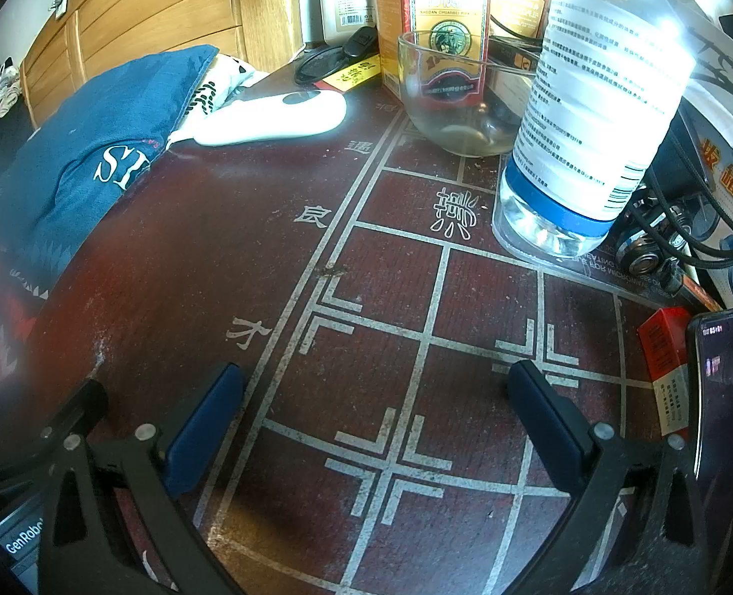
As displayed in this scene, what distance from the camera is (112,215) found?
0.595 feet

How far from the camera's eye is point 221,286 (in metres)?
0.15

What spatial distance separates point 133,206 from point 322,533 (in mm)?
246

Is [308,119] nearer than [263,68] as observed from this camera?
Yes

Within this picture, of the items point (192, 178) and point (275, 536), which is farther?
point (192, 178)

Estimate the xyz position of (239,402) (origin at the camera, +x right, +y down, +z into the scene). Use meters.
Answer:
(-0.050, 0.042, 0.112)

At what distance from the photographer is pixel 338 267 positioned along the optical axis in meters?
0.15

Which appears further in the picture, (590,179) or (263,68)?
(263,68)

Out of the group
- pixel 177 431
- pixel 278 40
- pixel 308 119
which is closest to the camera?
pixel 177 431

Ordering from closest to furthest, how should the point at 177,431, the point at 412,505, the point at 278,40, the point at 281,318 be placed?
the point at 177,431 → the point at 412,505 → the point at 281,318 → the point at 278,40

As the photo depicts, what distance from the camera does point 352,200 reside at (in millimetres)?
179

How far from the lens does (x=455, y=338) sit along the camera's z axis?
0.438 feet

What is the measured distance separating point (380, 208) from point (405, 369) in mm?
96

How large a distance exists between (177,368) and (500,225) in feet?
0.61

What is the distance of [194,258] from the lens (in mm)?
157

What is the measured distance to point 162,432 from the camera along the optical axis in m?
0.07

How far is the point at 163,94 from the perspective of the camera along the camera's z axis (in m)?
0.21

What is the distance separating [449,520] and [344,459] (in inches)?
1.86

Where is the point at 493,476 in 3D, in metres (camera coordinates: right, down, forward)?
(0.049, 0.071, 0.101)

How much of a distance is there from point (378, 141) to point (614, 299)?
0.20m

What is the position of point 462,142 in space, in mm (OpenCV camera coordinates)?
(66, -106, 188)

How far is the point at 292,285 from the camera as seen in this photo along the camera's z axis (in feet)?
0.49

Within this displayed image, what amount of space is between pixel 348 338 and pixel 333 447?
47 mm
